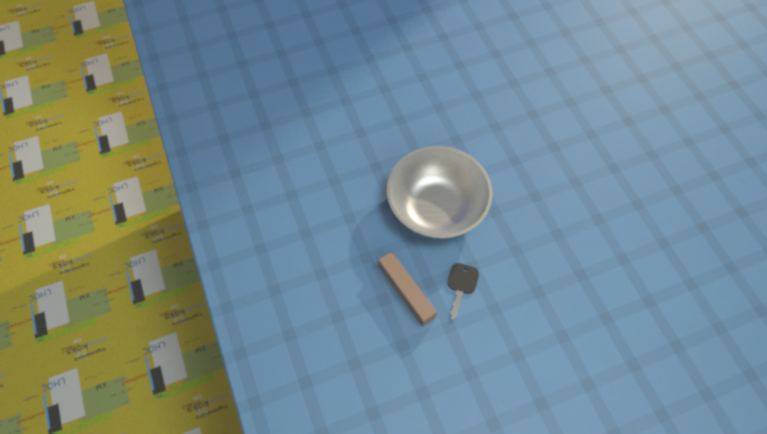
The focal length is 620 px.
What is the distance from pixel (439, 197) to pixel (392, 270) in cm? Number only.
9.9
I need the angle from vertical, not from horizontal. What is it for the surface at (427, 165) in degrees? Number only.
39
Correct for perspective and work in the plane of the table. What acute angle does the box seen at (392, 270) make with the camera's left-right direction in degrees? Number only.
56
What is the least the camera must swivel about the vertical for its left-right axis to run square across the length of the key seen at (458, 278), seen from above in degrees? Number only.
17
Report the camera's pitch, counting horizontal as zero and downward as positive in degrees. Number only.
63
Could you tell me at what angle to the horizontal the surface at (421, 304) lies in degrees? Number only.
0
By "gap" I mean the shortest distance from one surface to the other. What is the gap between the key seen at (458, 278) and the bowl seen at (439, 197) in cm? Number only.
2.5
